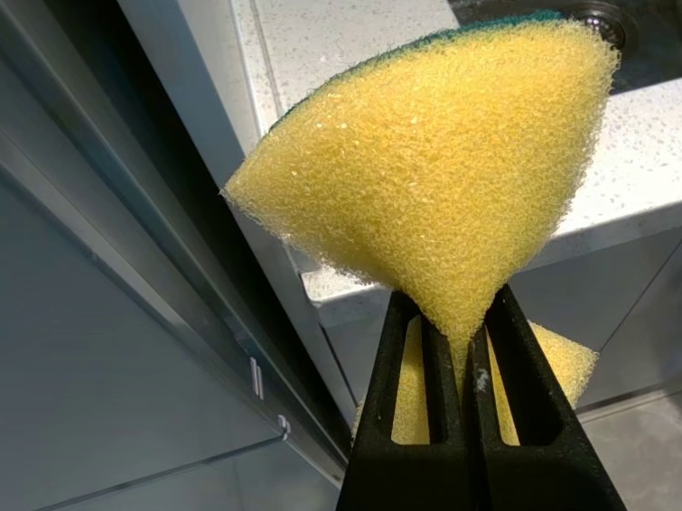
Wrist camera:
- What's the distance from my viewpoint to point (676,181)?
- Maybe 37.1 cm.
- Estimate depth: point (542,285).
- Somewhere near 45.8 cm.
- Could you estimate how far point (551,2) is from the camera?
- Looks like 78.9 cm.
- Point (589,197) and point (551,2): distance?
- Best guess: 53.1 cm.
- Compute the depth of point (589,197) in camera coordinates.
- Point (589,197) sits about 37.3 cm away.
